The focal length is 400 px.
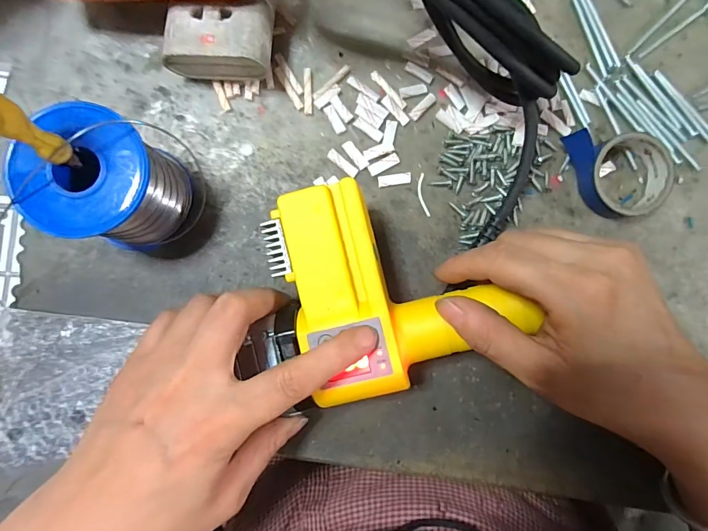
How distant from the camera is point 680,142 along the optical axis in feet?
0.872

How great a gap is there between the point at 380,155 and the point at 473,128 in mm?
64

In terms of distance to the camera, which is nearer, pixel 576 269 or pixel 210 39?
pixel 576 269

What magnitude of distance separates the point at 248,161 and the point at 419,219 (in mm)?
117

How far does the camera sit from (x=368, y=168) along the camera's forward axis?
0.262m

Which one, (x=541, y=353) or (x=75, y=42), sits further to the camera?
(x=75, y=42)

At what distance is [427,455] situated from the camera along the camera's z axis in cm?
25.2

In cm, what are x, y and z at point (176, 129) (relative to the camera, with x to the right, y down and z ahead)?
(-11.4, -8.8, 26.4)

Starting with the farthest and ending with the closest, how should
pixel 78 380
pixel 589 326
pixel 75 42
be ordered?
pixel 75 42
pixel 78 380
pixel 589 326

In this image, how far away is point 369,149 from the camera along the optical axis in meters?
0.263

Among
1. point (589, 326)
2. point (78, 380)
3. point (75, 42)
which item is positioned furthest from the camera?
point (75, 42)

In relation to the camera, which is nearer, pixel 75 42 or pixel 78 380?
pixel 78 380

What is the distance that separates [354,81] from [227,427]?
218mm

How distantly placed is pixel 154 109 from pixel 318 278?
0.163m

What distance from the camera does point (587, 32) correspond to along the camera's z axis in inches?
10.65

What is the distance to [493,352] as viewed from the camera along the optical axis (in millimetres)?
184

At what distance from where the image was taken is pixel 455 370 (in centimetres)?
25.8

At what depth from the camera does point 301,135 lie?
0.265 meters

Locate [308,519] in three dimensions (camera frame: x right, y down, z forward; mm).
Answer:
(-40, 225, 360)

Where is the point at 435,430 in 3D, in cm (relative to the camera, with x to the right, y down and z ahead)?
(5.2, 10.4, 25.3)

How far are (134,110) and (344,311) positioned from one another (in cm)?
19.2

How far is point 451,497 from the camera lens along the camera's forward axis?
1.144 feet

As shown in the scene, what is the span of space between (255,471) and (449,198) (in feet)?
0.638
